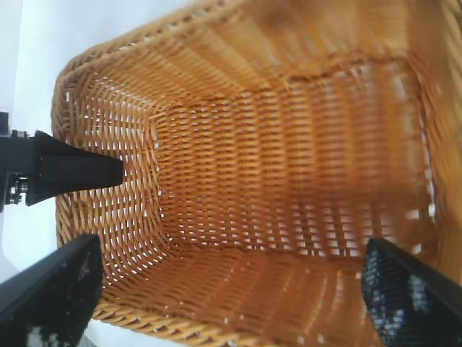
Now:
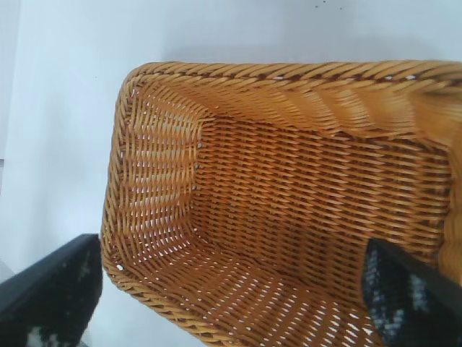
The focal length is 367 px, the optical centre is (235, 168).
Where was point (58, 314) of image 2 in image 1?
on the gripper
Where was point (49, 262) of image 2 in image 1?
on the gripper
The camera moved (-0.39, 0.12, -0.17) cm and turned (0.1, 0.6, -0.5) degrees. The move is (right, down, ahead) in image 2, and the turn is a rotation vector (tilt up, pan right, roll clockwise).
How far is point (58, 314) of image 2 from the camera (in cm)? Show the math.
In image 1: it moves with the camera, so can't triangulate
Estimated depth ≈ 9.4 cm
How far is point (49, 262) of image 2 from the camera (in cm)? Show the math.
In image 1: it moves with the camera, so can't triangulate
Estimated depth ≈ 9.6 cm
